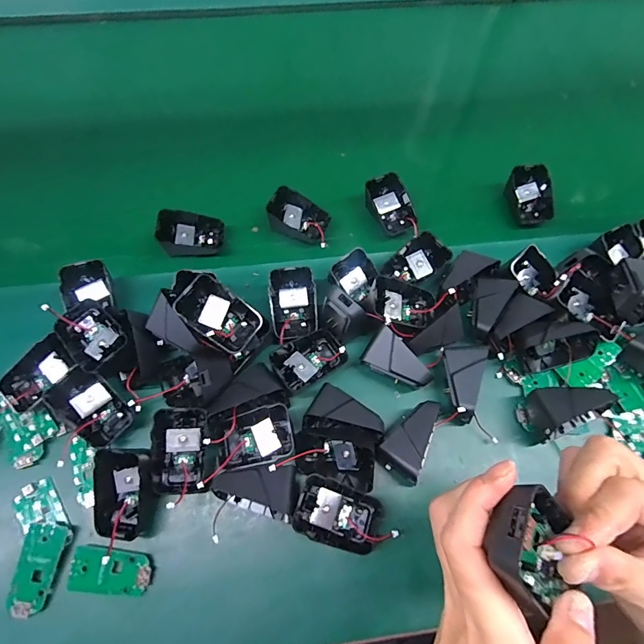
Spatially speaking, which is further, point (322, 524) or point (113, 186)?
point (113, 186)

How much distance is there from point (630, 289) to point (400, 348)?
8.23 inches

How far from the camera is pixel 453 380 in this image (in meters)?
0.35

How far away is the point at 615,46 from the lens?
1.961ft

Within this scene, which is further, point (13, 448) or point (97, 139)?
point (97, 139)

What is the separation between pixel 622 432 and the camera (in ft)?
1.18

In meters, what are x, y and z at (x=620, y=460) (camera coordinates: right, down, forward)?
(0.145, 0.067, 0.187)

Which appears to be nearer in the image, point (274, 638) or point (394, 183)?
point (274, 638)

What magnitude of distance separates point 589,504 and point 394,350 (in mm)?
188

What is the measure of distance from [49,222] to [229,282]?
0.30m

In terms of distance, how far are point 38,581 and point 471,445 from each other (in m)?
0.38

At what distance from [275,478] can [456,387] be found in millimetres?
175

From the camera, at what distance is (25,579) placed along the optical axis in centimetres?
30.0

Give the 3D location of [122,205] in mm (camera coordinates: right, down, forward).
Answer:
(-301, -175, 585)

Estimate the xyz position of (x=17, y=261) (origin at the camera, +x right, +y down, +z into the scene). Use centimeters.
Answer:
(-36.5, -7.2, 46.3)

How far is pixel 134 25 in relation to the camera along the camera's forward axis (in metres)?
0.66

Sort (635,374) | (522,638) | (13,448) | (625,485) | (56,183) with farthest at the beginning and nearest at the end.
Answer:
(56,183) > (635,374) > (13,448) > (625,485) > (522,638)

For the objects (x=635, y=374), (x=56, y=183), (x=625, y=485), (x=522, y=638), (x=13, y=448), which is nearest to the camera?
(x=522, y=638)

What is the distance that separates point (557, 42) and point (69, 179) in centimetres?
79.3

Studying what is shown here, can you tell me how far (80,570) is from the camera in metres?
0.31

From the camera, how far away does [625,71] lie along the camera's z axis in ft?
1.97

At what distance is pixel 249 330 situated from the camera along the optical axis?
1.170 ft

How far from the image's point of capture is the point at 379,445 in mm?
326
